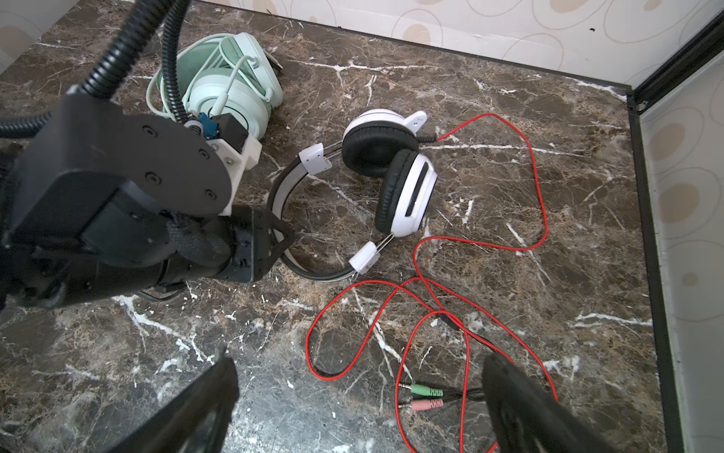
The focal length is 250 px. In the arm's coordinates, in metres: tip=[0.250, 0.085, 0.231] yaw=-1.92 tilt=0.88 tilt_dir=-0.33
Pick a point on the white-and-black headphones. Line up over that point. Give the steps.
White-and-black headphones: at (405, 188)
Spot straight below the gripper: (363, 349)
Gap right in the picture ≈ 0.045 m
Gap up in the picture ≈ 0.142 m
Picture right, in the arm's axes = (cos(yaw), sin(yaw)) = (cos(-1.92), sin(-1.92)) = (-0.342, -0.940)
Picture up, in the arm's axes = (-sin(yaw), cos(yaw)) = (0.940, -0.342)
Move = gap right × picture right + gap up × picture up = 0.045 × (-0.342, -0.940) + 0.142 × (0.940, -0.342) = (0.118, -0.091) m
Goal = tip + move = (0.250, 0.085) + (0.118, -0.091) = (0.368, -0.006) m
Distance to move = √(0.118² + (-0.091)²) = 0.149 m
Lined up before the move (within 0.02 m)? 0.149 ≥ 0.02, so no
